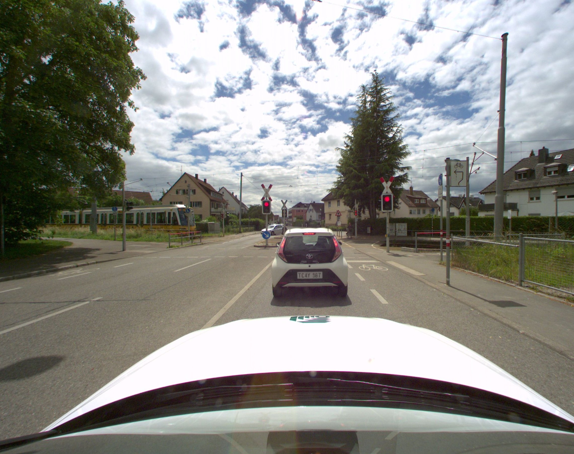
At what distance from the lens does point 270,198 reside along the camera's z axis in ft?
57.8

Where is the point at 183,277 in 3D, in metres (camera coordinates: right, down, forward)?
(-3.08, 1.48, 7.64)

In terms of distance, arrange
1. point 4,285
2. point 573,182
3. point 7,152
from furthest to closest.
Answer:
1. point 573,182
2. point 7,152
3. point 4,285

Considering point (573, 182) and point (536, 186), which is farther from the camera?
point (536, 186)

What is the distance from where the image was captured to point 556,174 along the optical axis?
88.9 ft

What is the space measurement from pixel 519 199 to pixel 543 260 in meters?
34.6

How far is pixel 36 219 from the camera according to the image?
57.6 feet

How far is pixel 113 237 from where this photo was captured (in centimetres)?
2369

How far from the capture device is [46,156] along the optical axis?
11201 mm

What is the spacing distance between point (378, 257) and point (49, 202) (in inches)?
752

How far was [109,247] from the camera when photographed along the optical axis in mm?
17241

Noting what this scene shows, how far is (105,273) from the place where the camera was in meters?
8.77

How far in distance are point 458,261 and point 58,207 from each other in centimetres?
2103

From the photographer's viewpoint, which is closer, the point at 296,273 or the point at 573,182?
the point at 296,273

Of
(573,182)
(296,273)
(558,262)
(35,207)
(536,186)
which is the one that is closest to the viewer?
(296,273)

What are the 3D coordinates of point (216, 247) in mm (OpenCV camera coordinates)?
(-4955, 1415, 17858)

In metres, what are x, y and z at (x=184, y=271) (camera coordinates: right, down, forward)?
(-3.38, 1.47, 8.47)

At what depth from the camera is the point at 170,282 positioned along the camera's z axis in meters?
6.91

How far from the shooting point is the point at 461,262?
747 cm

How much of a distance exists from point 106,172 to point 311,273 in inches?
676

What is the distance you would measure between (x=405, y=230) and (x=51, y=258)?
2368 cm

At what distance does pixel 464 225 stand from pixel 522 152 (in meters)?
10.9

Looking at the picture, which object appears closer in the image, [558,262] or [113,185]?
[558,262]
